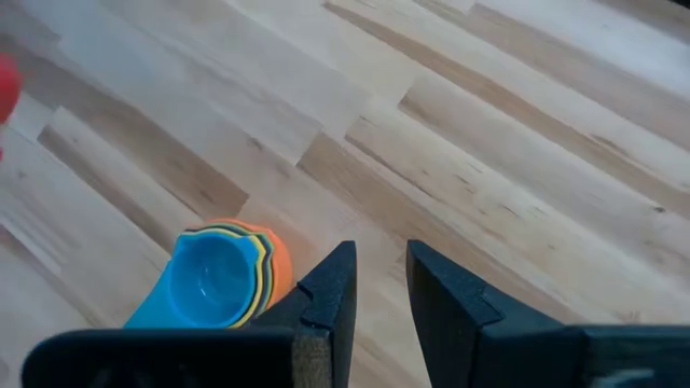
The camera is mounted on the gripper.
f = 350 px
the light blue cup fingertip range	197 mm
